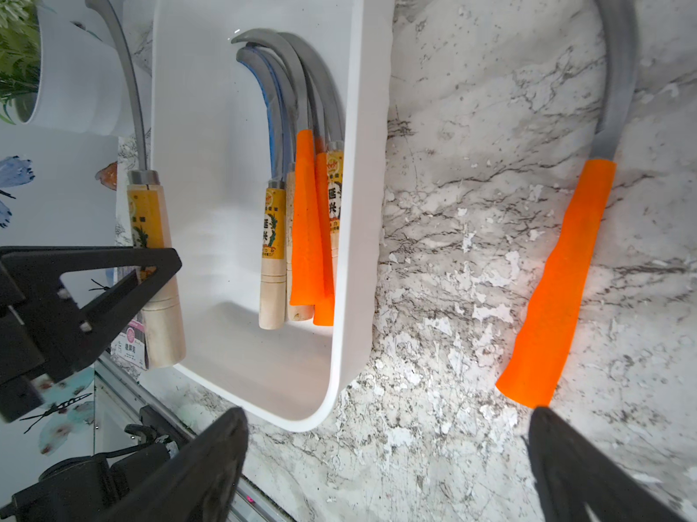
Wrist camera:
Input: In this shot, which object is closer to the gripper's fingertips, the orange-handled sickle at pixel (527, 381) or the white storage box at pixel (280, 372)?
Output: the orange-handled sickle
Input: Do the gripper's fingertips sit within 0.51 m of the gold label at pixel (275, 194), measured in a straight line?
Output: yes
